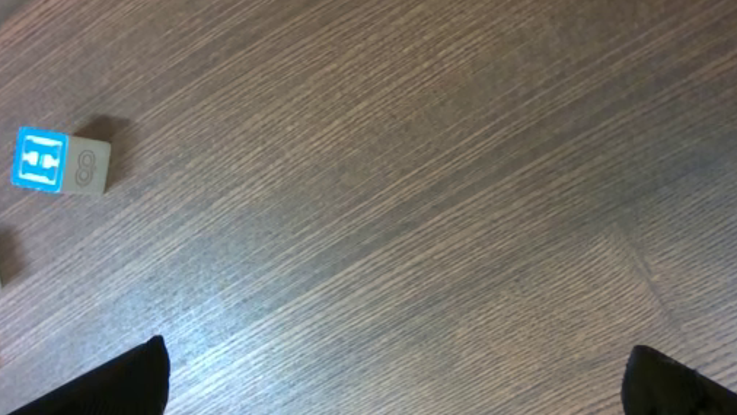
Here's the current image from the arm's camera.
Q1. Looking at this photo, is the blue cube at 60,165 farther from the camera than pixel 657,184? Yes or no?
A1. yes

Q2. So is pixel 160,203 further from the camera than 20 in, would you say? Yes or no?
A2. no

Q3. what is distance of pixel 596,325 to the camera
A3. Its depth is about 0.219 m.

